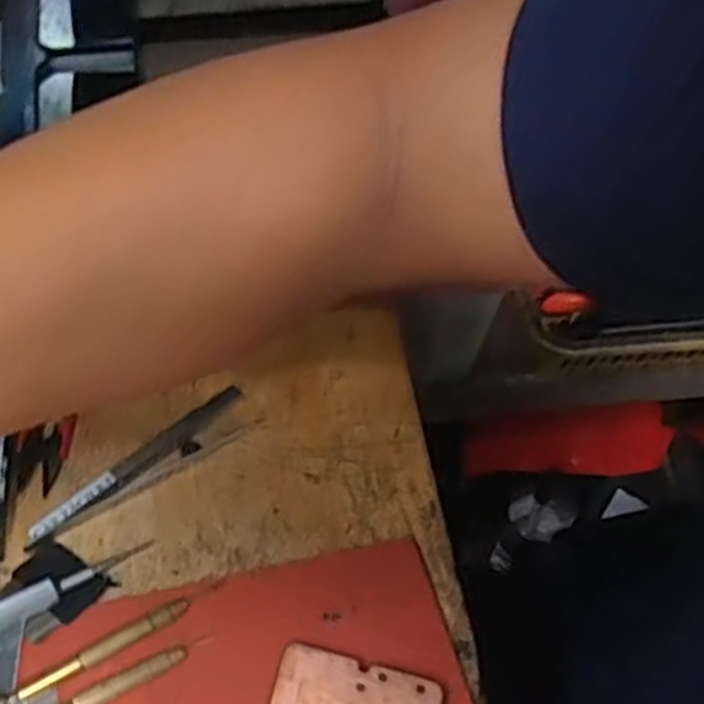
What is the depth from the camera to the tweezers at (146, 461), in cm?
42.5
